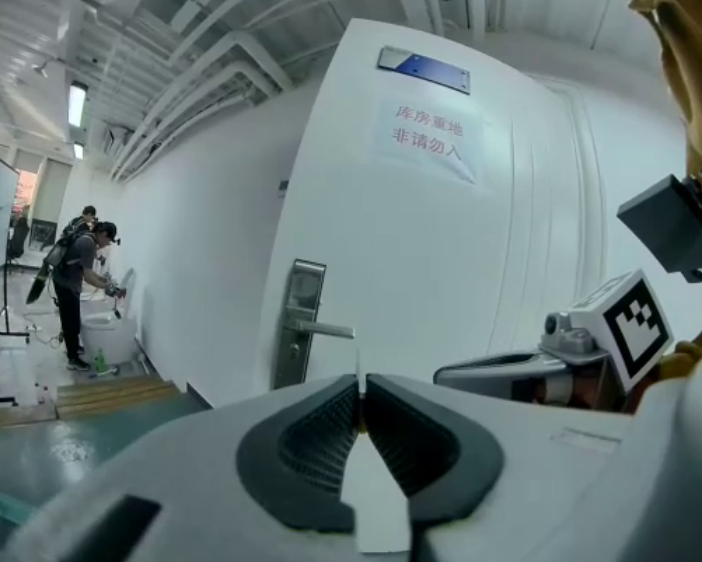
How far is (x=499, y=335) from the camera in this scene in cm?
48.2

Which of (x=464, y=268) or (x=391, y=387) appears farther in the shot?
(x=464, y=268)

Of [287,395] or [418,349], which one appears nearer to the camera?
[287,395]

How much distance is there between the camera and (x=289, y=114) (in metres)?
1.13

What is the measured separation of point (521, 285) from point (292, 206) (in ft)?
2.04

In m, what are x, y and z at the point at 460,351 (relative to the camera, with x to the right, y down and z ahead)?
(0.271, 0.175, 0.479)

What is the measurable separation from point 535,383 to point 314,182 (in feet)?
1.66

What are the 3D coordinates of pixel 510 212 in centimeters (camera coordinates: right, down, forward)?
(42.8, -18.2, 47.1)

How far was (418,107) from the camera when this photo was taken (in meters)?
0.45

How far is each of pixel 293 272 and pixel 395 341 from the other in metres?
0.28

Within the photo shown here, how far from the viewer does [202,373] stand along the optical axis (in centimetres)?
132.4

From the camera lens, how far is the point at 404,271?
46.7 cm

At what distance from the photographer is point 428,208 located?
46.3cm

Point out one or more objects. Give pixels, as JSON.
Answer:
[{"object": "thin pale key", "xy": [359, 358]}]

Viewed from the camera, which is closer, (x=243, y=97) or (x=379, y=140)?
(x=379, y=140)

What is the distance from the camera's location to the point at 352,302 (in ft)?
1.53

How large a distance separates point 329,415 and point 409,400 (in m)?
0.04

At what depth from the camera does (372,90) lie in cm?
44.5
